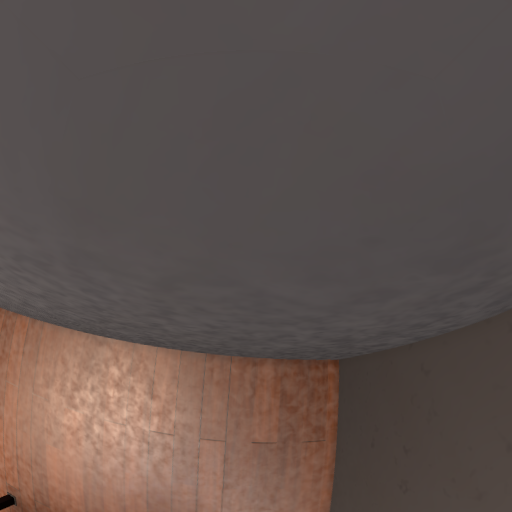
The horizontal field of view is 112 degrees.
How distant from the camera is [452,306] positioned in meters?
0.308

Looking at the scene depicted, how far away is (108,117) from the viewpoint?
0.085 metres

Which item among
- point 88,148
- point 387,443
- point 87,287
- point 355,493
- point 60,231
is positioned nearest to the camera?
point 88,148

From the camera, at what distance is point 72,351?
106.3 cm

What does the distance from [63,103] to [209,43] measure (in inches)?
2.61

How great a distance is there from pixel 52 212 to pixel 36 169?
0.159 feet

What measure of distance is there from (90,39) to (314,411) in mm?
1363

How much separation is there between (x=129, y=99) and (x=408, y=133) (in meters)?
0.109

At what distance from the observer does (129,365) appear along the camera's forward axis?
3.569ft

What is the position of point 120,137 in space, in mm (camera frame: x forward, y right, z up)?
(95, -59, 51)

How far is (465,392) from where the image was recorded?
421mm

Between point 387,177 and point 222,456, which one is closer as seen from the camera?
point 387,177

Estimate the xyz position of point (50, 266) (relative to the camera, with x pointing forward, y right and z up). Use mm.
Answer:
(250, -250, -13)

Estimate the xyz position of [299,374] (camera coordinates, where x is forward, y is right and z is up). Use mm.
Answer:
(1165, 210, -572)

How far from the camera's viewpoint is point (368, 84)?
0.069m

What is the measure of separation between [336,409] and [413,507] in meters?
0.696

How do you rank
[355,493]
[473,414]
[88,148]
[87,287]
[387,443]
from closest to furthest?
[88,148], [87,287], [473,414], [387,443], [355,493]

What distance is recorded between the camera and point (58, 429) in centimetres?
86.4

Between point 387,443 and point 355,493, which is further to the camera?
point 355,493

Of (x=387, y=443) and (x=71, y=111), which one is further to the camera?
(x=387, y=443)

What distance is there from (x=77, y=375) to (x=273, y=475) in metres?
1.078

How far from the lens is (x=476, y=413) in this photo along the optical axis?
364 mm

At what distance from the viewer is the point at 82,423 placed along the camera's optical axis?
2.992 ft
